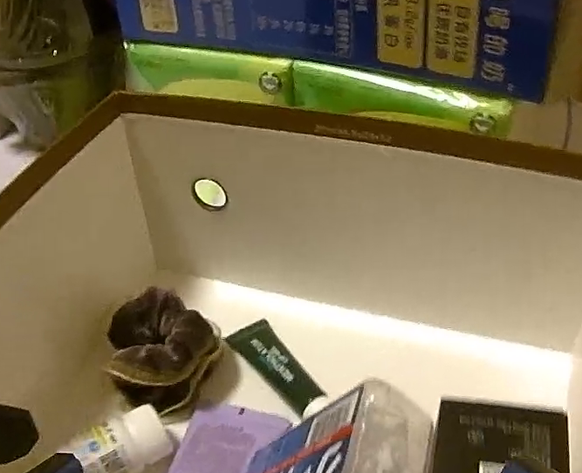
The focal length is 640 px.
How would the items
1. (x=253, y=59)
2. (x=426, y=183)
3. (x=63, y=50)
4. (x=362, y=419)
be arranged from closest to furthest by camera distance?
(x=362, y=419), (x=426, y=183), (x=253, y=59), (x=63, y=50)

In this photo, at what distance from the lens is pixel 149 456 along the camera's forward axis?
26.6 centimetres

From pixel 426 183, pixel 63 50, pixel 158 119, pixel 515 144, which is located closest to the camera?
pixel 515 144

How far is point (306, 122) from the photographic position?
291 millimetres

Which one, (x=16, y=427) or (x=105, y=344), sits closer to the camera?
(x=16, y=427)

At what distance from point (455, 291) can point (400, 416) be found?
121 mm

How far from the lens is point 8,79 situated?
44.9 cm

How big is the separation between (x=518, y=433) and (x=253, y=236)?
18.6 cm

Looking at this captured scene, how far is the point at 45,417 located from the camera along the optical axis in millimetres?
293

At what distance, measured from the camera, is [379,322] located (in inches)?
13.44

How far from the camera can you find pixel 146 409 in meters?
0.274

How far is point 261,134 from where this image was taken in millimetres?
301

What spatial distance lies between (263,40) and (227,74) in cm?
3.5

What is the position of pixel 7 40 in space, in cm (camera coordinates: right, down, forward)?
(-20.8, -14.9, 43.9)

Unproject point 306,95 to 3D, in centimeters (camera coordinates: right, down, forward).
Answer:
(0.9, -8.4, 38.5)

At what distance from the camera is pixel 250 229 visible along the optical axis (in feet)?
1.114

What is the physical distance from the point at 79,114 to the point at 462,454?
40.3 centimetres

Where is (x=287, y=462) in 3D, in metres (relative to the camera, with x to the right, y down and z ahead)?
(-0.001, 0.080, 0.225)

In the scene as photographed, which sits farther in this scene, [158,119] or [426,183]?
[158,119]

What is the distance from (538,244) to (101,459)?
0.214m

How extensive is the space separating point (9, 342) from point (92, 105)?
272mm

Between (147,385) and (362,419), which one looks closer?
(362,419)

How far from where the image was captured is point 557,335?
1.012 ft
